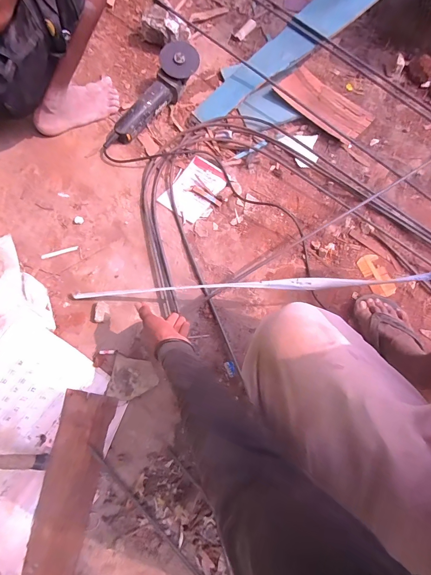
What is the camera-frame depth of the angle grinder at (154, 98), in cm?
80.8
